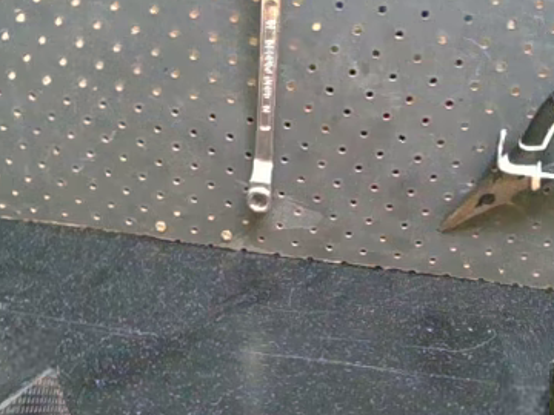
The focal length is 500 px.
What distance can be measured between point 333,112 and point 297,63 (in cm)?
3.9

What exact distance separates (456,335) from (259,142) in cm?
18.1

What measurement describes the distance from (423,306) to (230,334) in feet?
0.441

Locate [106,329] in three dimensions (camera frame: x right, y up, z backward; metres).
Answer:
(-0.103, -0.075, -0.306)

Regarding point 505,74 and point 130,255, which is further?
point 130,255

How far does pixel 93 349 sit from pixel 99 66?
0.183 meters

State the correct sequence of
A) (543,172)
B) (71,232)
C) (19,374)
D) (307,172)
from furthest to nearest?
(71,232)
(307,172)
(543,172)
(19,374)

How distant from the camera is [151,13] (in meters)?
0.317

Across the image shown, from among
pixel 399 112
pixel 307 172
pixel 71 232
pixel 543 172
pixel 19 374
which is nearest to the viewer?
pixel 19 374

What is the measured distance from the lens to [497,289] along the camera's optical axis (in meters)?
0.360

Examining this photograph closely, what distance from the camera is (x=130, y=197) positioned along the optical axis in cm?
37.8

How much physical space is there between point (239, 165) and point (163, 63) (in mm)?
84

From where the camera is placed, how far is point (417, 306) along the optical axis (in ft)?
1.115

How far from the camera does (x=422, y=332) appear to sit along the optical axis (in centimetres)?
32.0

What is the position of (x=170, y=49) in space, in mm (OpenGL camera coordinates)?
(-69, 102, -326)

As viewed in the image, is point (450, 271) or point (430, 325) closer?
point (430, 325)

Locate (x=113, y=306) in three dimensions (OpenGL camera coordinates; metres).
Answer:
(-0.105, -0.064, -0.324)

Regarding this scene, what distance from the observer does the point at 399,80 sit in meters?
0.315

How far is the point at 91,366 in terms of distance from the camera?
11.12 inches

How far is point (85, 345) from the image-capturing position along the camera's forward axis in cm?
29.6

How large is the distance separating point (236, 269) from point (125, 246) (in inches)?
3.43

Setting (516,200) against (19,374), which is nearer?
(19,374)

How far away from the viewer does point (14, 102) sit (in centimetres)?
35.6
